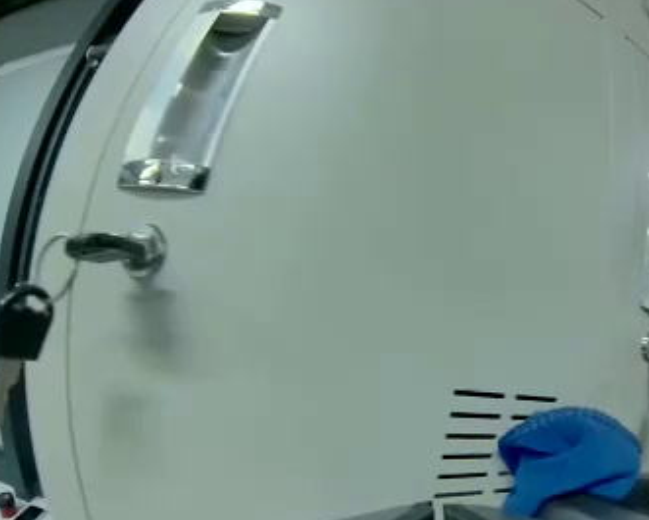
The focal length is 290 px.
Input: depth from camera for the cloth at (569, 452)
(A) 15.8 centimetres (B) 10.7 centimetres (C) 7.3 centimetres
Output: C
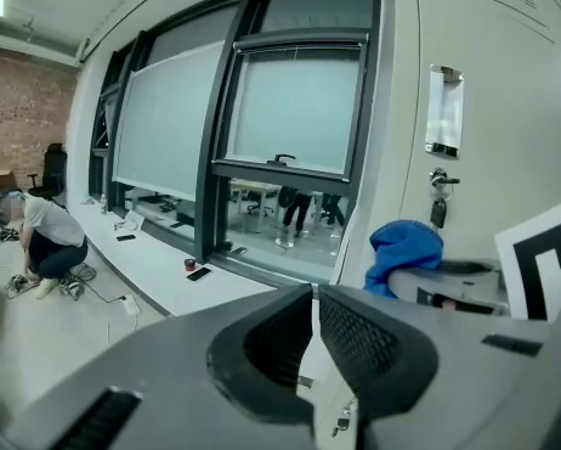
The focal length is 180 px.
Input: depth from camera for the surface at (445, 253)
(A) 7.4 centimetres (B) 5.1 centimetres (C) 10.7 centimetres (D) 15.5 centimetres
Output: D
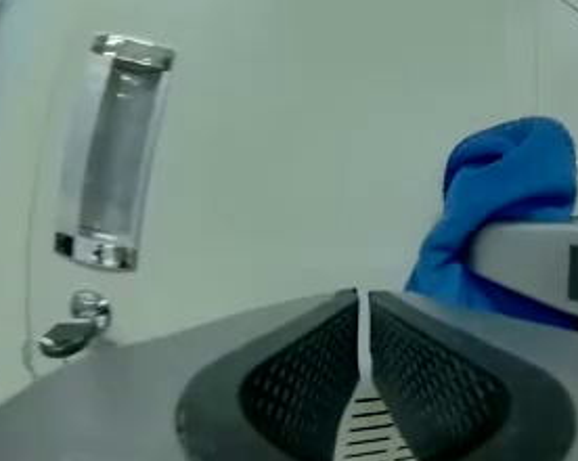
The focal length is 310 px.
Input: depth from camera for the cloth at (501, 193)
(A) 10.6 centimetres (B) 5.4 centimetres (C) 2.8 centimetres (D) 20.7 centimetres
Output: A
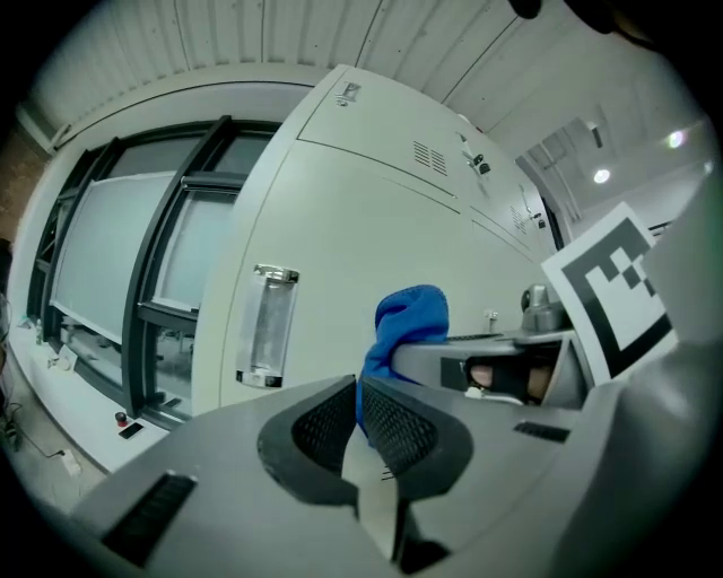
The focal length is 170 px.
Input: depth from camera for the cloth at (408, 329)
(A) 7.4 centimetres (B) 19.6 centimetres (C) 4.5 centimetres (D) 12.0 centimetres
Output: D
